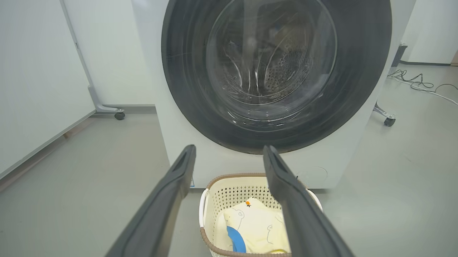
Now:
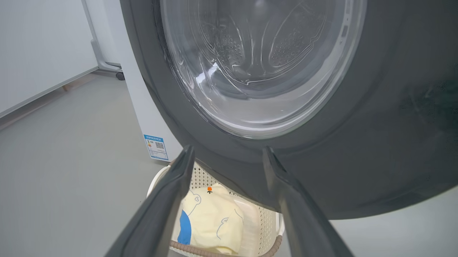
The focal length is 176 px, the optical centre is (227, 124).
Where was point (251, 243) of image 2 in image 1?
hidden
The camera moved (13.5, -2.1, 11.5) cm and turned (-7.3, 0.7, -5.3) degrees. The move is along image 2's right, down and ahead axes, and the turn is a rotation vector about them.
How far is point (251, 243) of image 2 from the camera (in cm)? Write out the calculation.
In image 1: hidden, so can't triangulate
Depth by eye ≈ 41.3 cm
